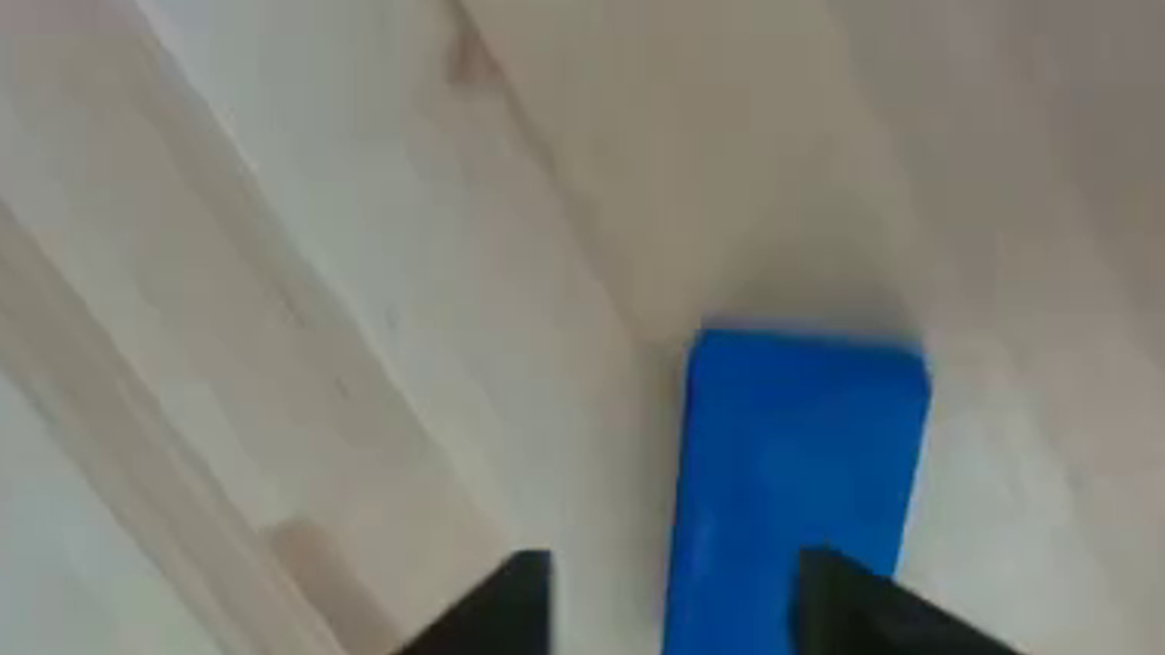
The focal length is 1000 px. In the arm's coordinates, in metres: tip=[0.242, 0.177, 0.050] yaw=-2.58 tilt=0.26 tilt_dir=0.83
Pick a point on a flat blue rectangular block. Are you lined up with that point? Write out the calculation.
Flat blue rectangular block: pixel (791, 515)
Where the gripper would land: (746, 421)
Gap right in the picture ≈ 0.008 m
Gap up in the picture ≈ -0.015 m
Picture right, in the arm's axes = (cos(yaw), sin(yaw)) = (cos(-2.58), sin(-2.58)) = (-0.846, -0.533)
Picture up, in the arm's axes = (-sin(yaw), cos(yaw)) = (0.533, -0.846)
Move = gap right × picture right + gap up × picture up = 0.008 × (-0.846, -0.533) + (-0.015) × (0.533, -0.846) = (-0.015, 0.008) m
New position = tip + move = (0.242, 0.177) + (-0.015, 0.008) = (0.227, 0.185) m
Distance to move = √((-0.015)² + 0.008²) = 0.017 m
Lined up (within 0.02 m)? 0.017 < 0.02, so yes
